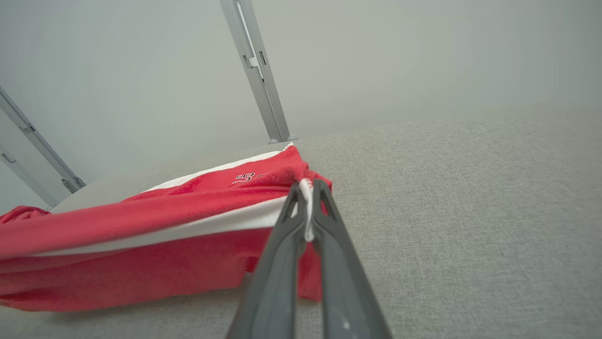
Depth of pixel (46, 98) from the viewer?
Pixel (46, 98) sits about 80.9 cm away.
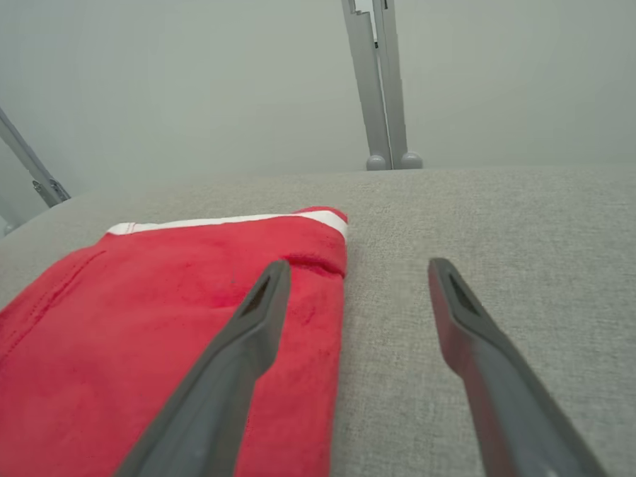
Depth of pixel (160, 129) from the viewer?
Pixel (160, 129) sits about 80.3 cm away.
